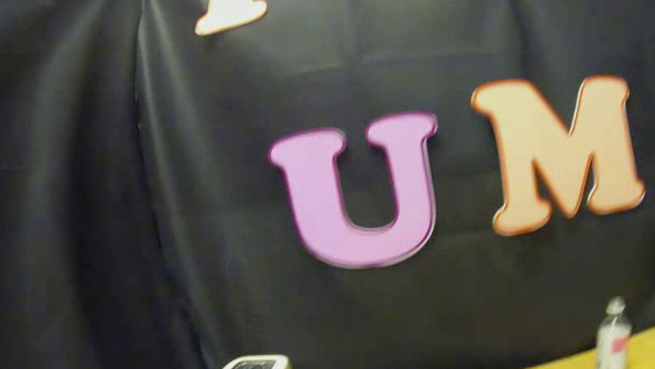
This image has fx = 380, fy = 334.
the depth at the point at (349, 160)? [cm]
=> 69.1
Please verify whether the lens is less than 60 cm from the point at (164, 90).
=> Nope.
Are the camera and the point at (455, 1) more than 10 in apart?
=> Yep.
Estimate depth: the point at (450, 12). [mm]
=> 644
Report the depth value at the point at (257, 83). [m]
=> 0.754
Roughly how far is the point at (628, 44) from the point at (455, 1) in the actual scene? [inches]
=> 15.6
